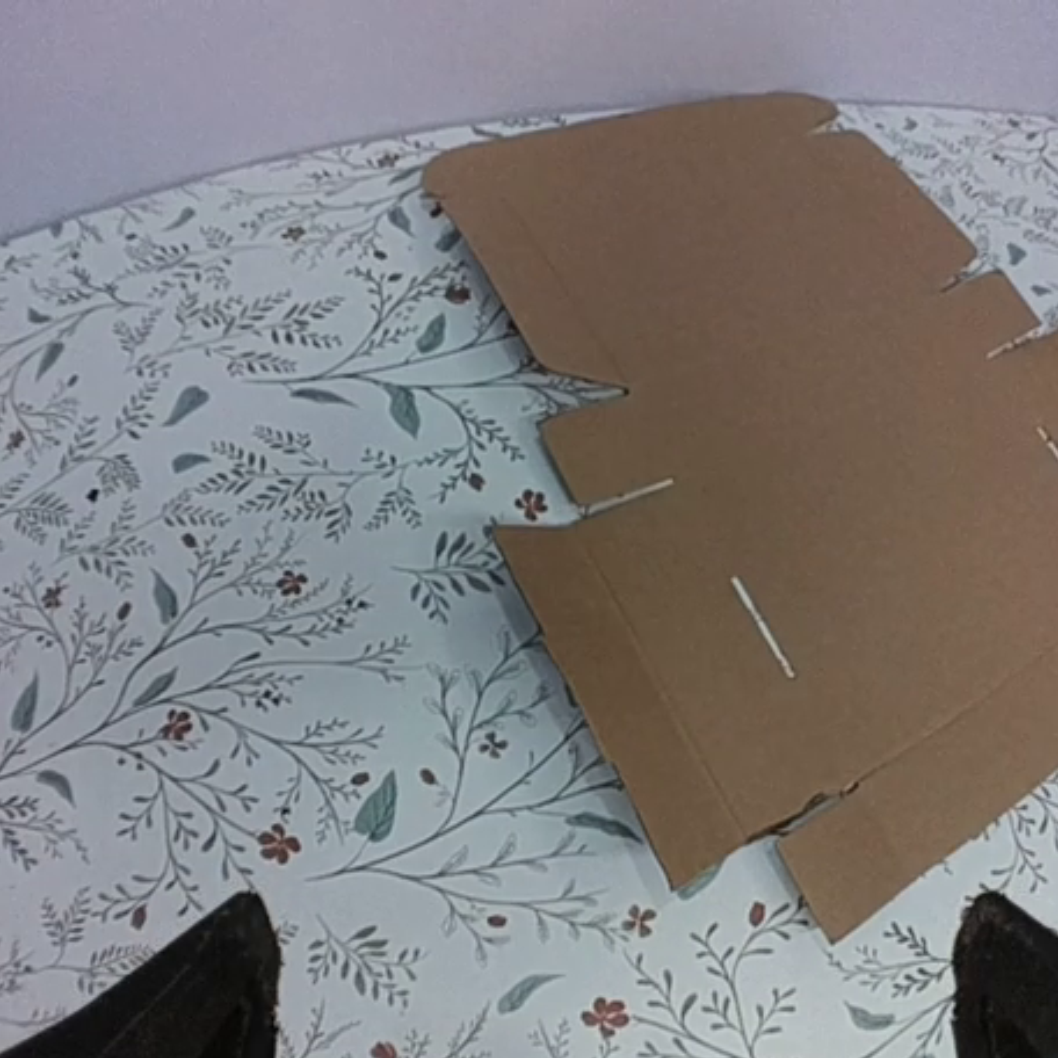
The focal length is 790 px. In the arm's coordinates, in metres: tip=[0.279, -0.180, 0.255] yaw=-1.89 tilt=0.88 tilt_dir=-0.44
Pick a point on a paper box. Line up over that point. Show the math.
Paper box: pixel (917, 558)
Where the gripper would land: (533, 912)
Offset right in the picture ≈ 0.206 m
Offset up in the picture ≈ 0.182 m
Picture right, in the arm's axes = (cos(yaw), sin(yaw)) = (cos(-1.89), sin(-1.89)) = (-0.314, -0.949)
Picture up, in the arm's axes = (-sin(yaw), cos(yaw)) = (0.949, -0.314)
Move = offset right × picture right + offset up × picture up = 0.206 × (-0.314, -0.949) + 0.182 × (0.949, -0.314) = (0.108, -0.253) m
New position = tip + move = (0.279, -0.180) + (0.108, -0.253) = (0.387, -0.433) m
Length of the move = √(0.108² + (-0.253)²) = 0.275 m
Lined up already (within 0.02 m)? 0.275 ≥ 0.02, so no
